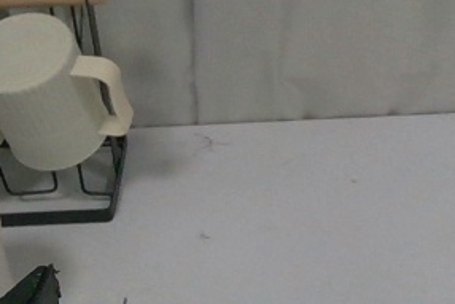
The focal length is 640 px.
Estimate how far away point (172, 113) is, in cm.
65.4
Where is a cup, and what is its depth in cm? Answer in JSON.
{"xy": [29, 72], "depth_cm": 42.7}
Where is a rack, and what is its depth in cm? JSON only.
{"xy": [75, 0], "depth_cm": 49.5}
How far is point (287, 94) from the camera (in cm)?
64.5
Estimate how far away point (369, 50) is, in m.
0.611
